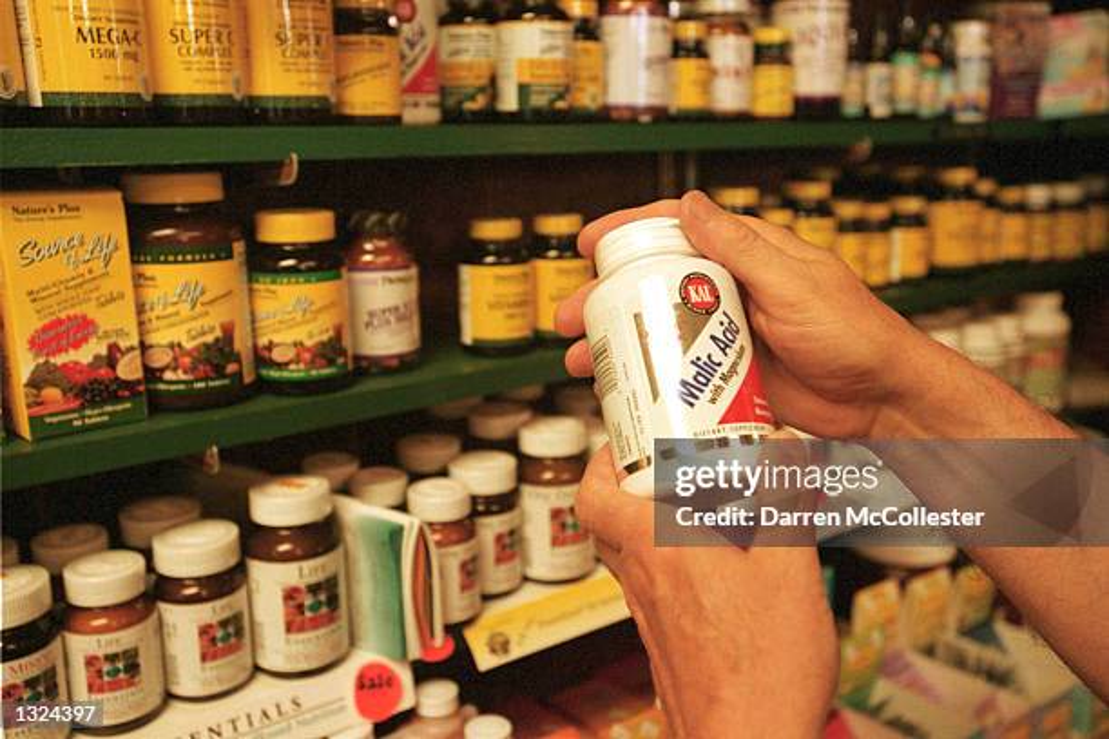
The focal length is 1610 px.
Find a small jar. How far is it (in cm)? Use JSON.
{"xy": [187, 292], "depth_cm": 88.9}
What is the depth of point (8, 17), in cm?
80.6
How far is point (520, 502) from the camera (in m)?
1.058
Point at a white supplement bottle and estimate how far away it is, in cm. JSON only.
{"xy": [669, 348], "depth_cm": 72.8}
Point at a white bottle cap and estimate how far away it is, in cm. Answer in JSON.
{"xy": [640, 243], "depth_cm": 76.6}
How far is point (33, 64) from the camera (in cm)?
81.4
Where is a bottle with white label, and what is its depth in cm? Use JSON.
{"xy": [296, 576], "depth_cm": 91.8}
